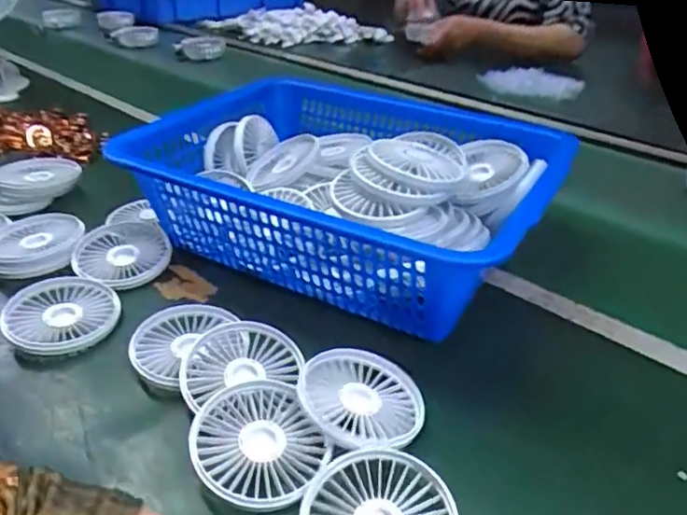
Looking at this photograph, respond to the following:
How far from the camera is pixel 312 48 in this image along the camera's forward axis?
164.9 centimetres

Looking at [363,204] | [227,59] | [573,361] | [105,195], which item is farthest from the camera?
[227,59]

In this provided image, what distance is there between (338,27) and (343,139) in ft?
4.073

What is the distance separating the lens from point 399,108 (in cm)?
64.7

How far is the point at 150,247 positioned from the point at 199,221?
0.062m

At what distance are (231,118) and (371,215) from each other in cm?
25.2

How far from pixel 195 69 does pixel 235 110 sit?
28.55 inches

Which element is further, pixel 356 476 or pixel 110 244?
pixel 110 244

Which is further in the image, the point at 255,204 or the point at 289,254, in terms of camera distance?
the point at 289,254

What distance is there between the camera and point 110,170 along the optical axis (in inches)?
25.56

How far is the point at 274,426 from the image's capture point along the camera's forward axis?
377mm

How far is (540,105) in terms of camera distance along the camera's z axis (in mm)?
1070

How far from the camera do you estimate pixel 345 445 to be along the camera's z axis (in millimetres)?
357

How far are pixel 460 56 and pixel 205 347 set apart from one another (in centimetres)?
117.0

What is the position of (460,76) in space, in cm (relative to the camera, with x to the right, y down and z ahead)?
(29.5, -45.7, 142.3)

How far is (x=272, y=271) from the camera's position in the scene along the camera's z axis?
1.710ft

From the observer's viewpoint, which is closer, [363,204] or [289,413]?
[289,413]

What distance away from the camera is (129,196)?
61.9cm

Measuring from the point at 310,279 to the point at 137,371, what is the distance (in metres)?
0.159

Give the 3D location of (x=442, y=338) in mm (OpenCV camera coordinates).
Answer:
(81, 65, 458)

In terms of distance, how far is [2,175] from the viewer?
25.51 inches

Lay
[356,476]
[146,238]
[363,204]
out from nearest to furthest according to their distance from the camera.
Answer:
1. [356,476]
2. [363,204]
3. [146,238]

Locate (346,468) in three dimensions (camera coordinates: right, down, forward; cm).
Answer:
(0.2, 13.3, 35.5)
